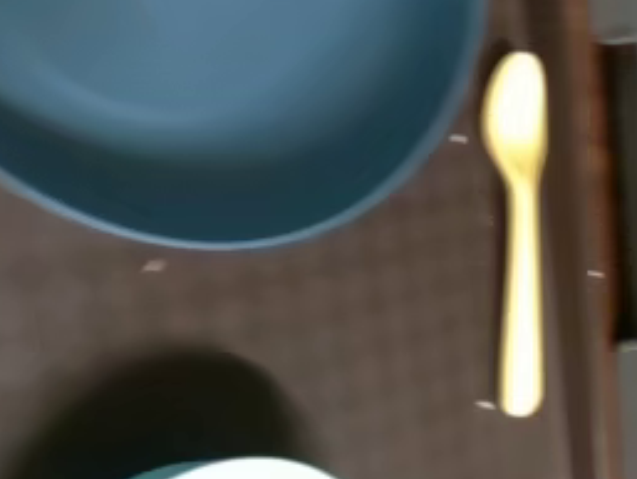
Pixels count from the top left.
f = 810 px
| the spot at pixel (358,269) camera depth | 32 cm |
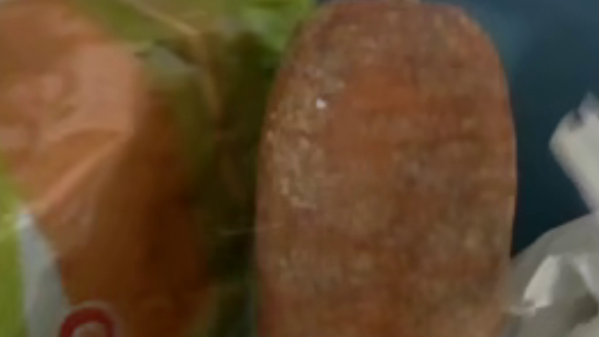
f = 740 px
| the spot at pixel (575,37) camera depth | 10 cm |
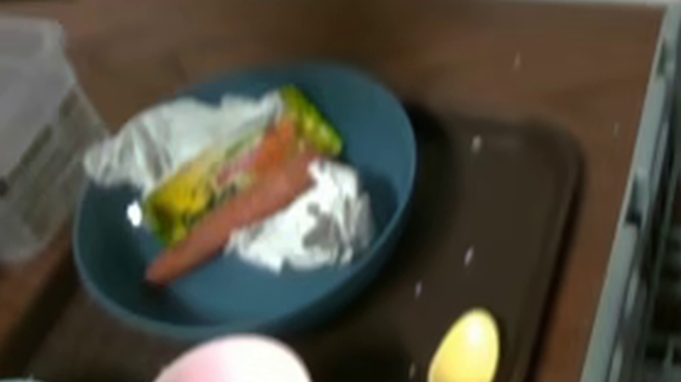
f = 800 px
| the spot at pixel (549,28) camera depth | 56 cm |
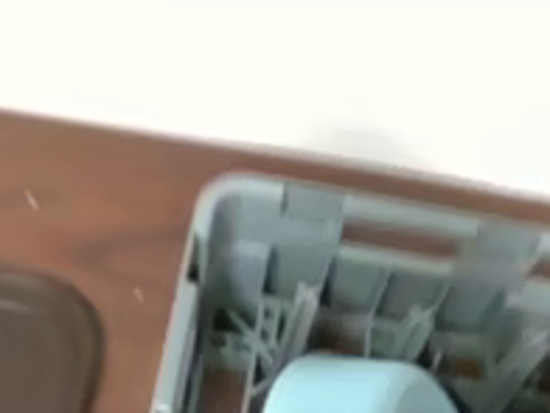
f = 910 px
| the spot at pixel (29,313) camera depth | 50 cm |
